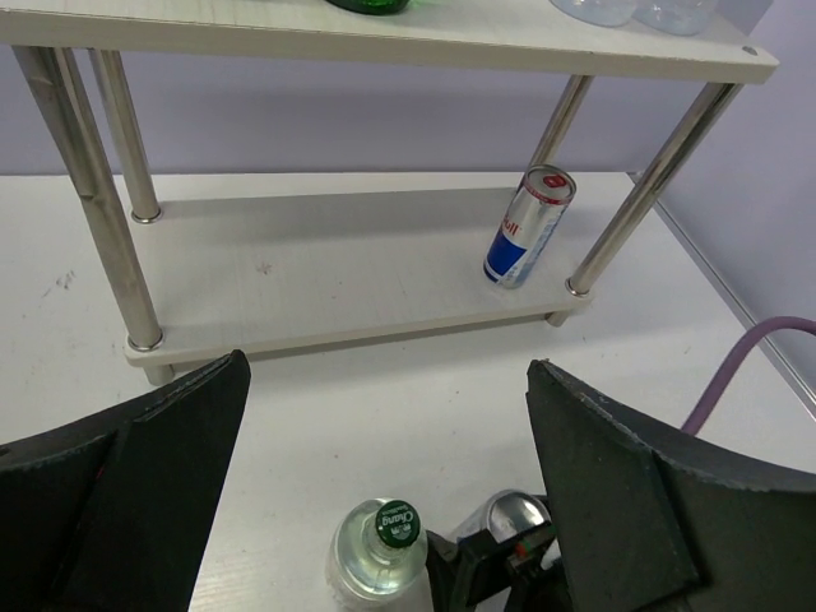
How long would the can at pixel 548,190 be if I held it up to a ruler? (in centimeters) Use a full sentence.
The physical length of the can at pixel 548,190 comes to roughly 13.8 cm.
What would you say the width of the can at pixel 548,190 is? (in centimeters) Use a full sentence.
Width-wise, the can at pixel 548,190 comes in at 5.0 cm.
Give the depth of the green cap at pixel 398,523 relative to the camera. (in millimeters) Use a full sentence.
The green cap at pixel 398,523 appears at a camera distance of 302 mm.
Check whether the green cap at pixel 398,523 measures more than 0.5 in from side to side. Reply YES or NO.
YES
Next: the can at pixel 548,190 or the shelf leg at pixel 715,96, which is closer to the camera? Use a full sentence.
Comparing how far the can at pixel 548,190 and the shelf leg at pixel 715,96 are from the camera, the nearer is the shelf leg.
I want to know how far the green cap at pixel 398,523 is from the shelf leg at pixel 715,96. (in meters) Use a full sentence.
Between the green cap at pixel 398,523 and the shelf leg at pixel 715,96, the distance is 0.399 m.
